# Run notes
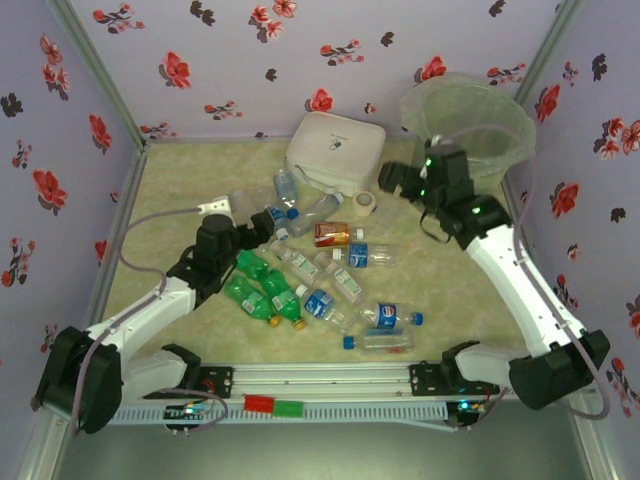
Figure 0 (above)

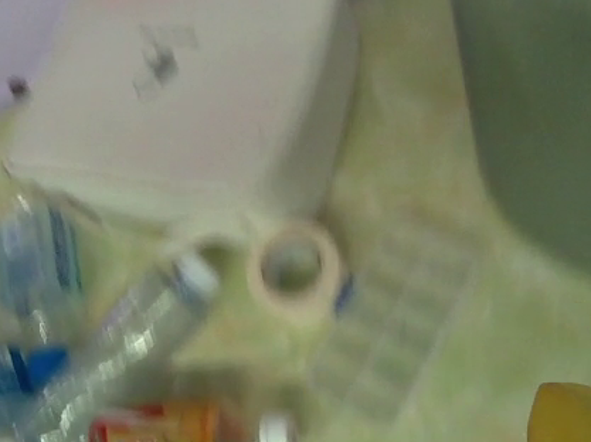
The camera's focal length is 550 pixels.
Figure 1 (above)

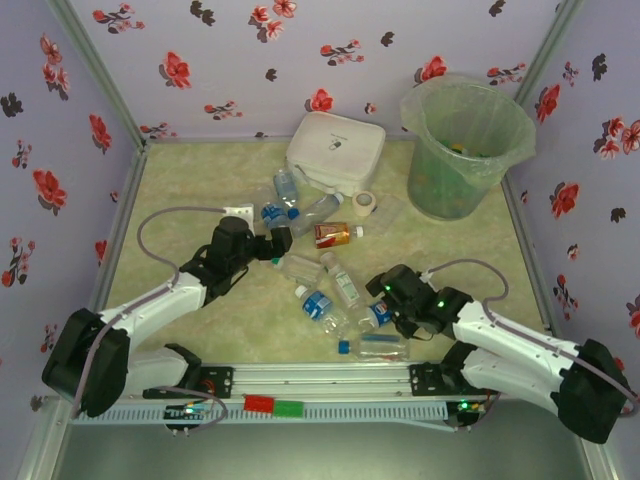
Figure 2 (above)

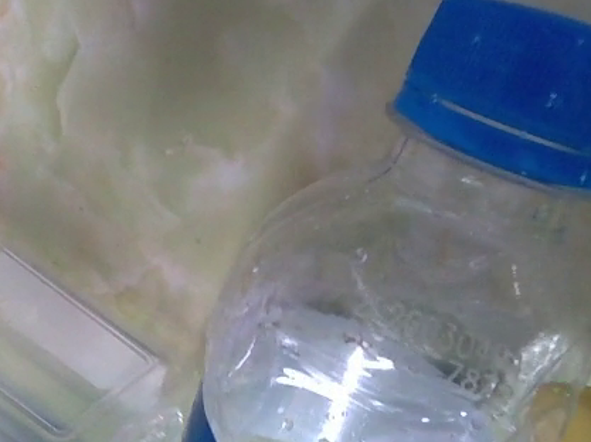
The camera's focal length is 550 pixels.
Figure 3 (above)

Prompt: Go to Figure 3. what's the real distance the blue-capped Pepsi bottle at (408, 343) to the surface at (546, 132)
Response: approximately 3.8 centimetres

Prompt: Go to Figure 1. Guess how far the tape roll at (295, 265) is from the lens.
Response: approximately 38.4 centimetres

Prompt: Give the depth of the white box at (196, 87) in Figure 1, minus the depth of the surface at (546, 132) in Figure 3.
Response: 31.0 centimetres

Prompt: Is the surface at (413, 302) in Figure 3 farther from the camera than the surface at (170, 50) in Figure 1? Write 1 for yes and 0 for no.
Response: 0

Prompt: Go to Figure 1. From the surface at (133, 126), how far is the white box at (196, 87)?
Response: approximately 5.5 centimetres

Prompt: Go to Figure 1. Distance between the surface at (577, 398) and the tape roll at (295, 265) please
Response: approximately 30.0 centimetres

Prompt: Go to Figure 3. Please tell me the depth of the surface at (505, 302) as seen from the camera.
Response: approximately 9.3 centimetres

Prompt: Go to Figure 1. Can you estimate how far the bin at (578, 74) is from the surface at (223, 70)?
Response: approximately 25.4 centimetres

